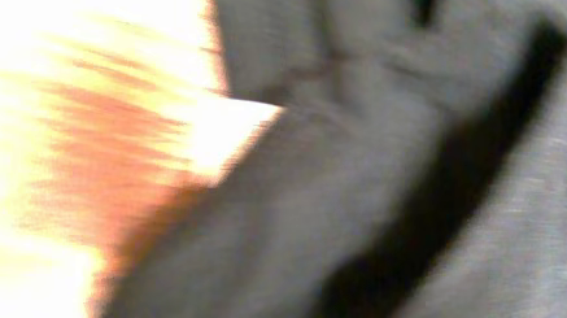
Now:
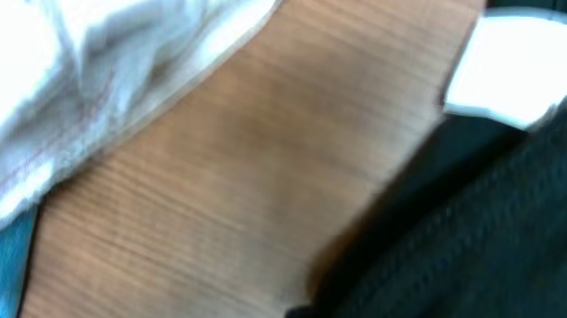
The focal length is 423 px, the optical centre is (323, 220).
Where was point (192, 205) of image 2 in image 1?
out of view
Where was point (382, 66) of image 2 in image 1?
out of view
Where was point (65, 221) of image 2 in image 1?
out of view
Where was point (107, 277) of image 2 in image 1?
out of view
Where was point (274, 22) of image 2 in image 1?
out of view
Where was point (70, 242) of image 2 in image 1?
out of view
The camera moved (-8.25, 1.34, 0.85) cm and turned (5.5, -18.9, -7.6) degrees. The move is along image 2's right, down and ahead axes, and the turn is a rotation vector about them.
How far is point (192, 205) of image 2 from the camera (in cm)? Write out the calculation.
Match in image 1: out of view, so can't triangulate
Depth ≈ 13.2 cm
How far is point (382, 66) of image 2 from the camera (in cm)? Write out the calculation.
Match in image 1: out of view, so can't triangulate
Depth ≈ 12.4 cm
